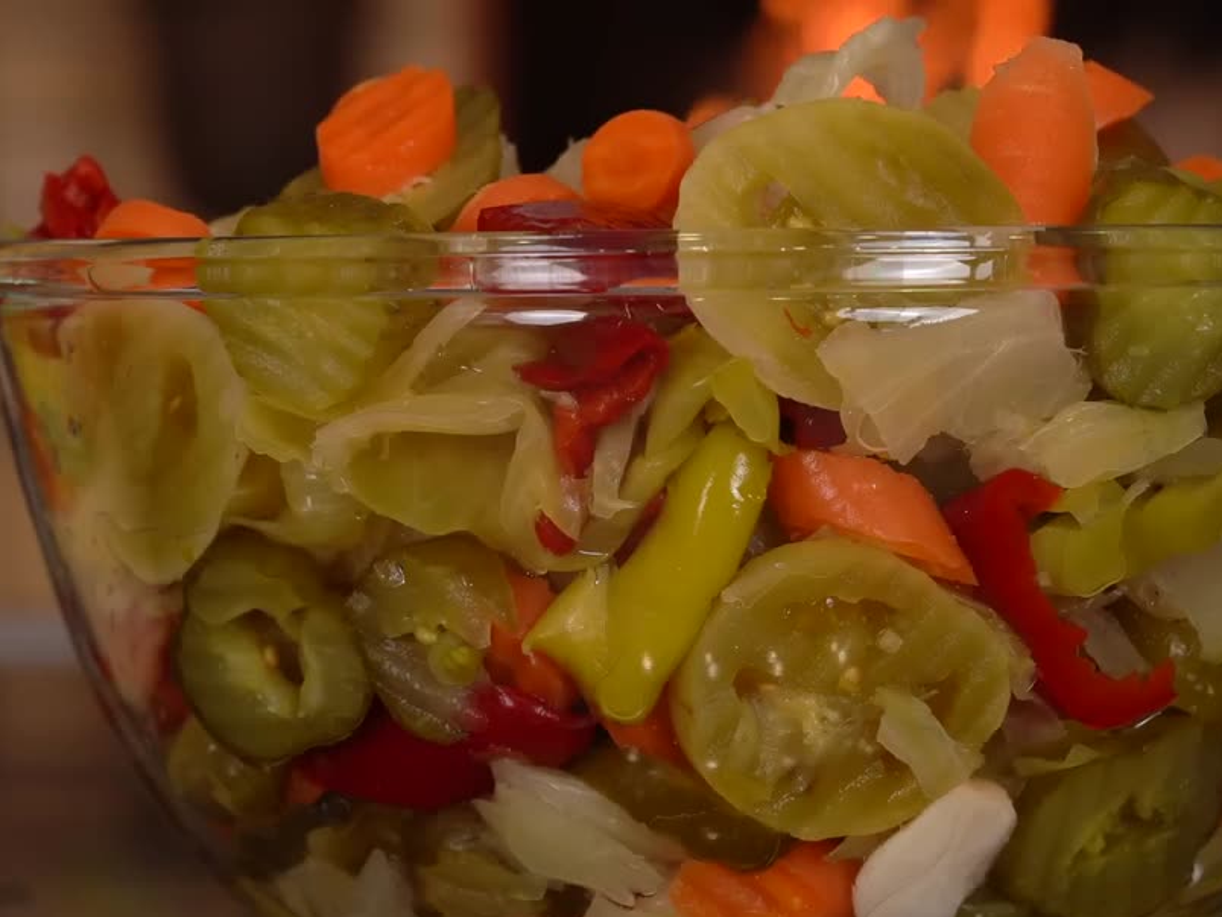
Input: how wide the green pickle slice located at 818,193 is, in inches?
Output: About 1.8 in.
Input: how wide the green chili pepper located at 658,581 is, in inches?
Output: About 0.6 in.
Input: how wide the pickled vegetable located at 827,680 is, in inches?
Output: About 1.7 in.
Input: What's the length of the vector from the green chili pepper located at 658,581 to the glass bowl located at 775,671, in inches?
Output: About 0.9 in.
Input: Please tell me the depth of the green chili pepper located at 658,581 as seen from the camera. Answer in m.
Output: About 0.450 m.
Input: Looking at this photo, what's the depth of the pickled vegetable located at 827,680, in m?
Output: About 0.457 m.
